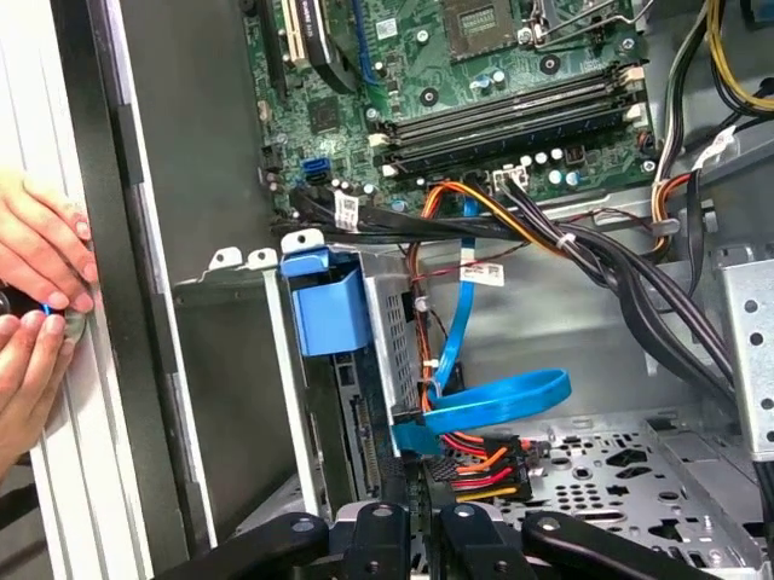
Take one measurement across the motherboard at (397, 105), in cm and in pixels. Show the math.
Physical size ~ 24.4 cm
Endpoints: (257, 108), (645, 100)
Size in pixels = sqrt((645 - 257)**2 + (108 - 100)**2) = 388 px
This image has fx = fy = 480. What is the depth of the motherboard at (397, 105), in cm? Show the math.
Distance from the camera = focal length * physical size / size in pixels = 480 * 24.4 / 388 = 30.2 cm
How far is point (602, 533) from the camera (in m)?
0.101
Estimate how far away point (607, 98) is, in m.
0.278
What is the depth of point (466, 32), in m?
0.300
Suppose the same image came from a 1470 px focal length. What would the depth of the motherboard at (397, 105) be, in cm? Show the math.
Distance from the camera = focal length * physical size / size in pixels = 1470 * 24.4 / 388 = 92.4 cm
